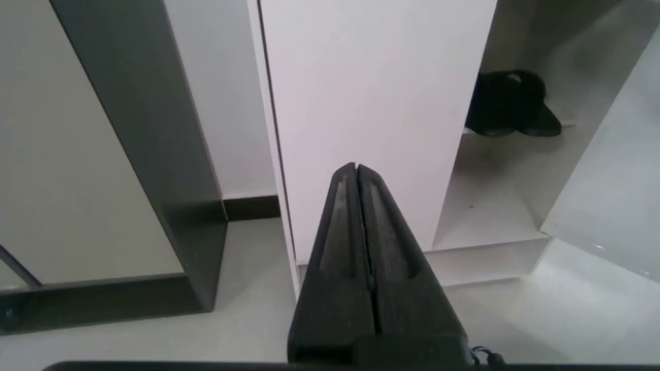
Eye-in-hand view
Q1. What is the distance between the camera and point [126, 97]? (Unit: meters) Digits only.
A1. 0.434

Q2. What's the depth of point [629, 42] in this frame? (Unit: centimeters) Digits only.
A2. 45.7

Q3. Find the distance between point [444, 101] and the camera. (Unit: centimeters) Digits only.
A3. 43.4

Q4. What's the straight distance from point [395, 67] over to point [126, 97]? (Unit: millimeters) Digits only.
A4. 346

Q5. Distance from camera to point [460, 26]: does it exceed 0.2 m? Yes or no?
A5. yes

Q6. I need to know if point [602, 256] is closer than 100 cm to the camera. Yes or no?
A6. yes

